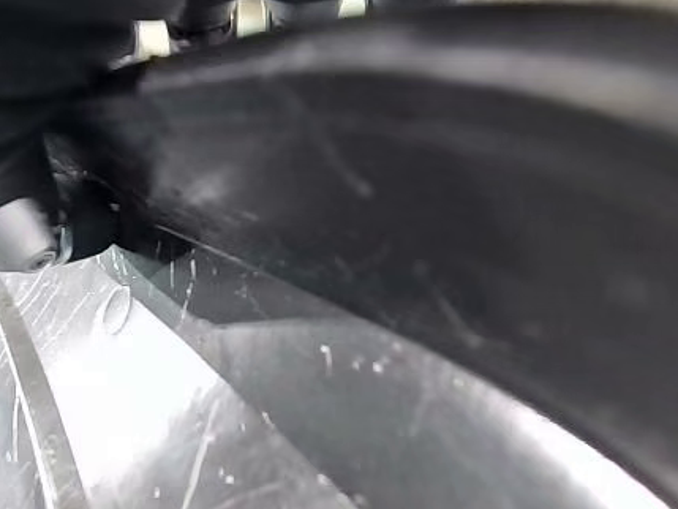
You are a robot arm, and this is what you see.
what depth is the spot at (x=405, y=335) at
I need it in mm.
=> 86
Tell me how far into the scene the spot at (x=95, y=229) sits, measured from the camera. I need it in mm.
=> 99
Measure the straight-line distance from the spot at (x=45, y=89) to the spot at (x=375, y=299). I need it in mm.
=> 55
